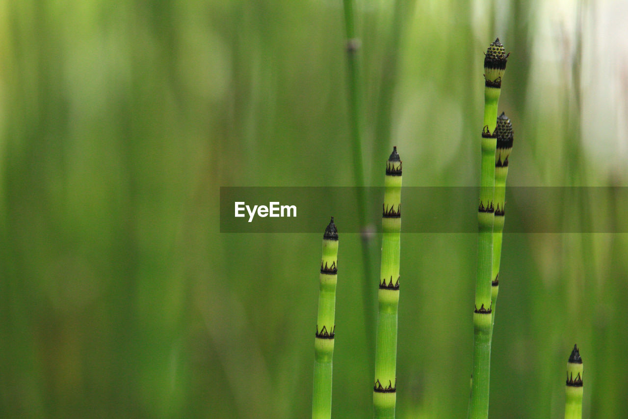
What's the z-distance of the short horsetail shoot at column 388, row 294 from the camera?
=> 244mm.
